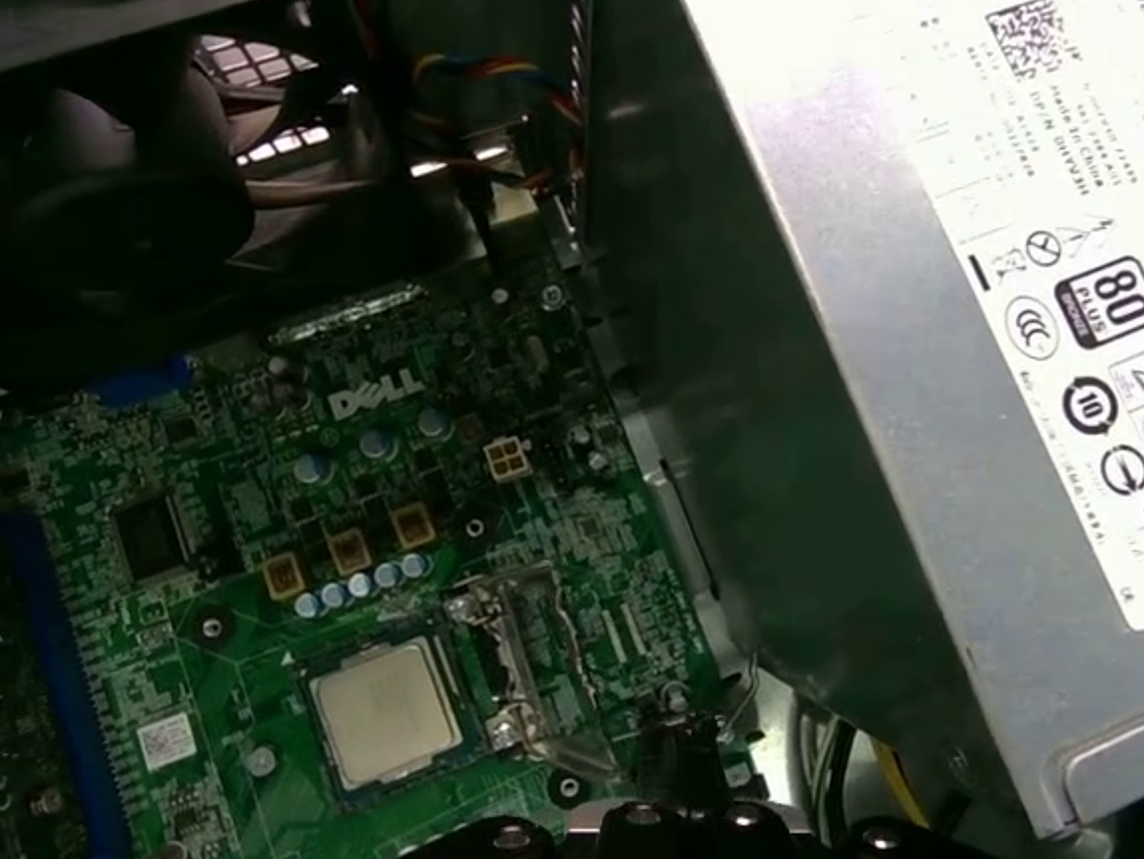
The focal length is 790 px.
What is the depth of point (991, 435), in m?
0.090
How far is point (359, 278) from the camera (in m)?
0.177
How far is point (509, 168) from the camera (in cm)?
21.0
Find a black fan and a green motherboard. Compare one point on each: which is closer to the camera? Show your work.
Black fan: at (140, 248), depth ≈ 13.1 cm
Green motherboard: at (379, 602), depth ≈ 21.7 cm
Compare the depths: 13.1 < 21.7
Closer to the camera: black fan
